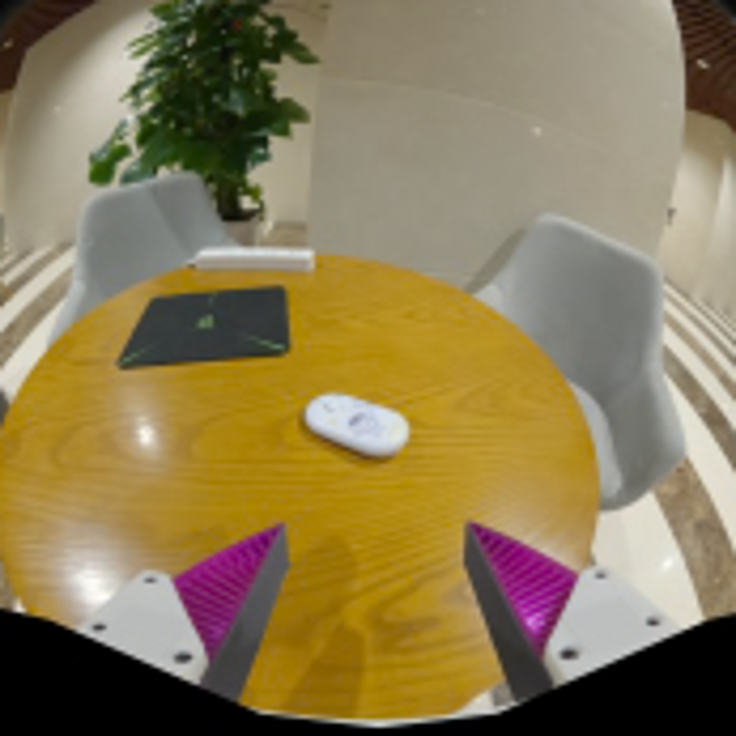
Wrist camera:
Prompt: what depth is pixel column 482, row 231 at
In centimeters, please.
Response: 115.3 centimeters

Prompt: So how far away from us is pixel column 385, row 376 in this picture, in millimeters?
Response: 450 millimeters

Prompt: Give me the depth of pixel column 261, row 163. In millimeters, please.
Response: 1271 millimeters

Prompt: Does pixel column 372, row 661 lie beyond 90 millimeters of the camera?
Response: Yes

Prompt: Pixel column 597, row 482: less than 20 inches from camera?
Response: Yes

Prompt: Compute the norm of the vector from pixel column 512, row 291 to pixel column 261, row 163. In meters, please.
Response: 1.056 meters

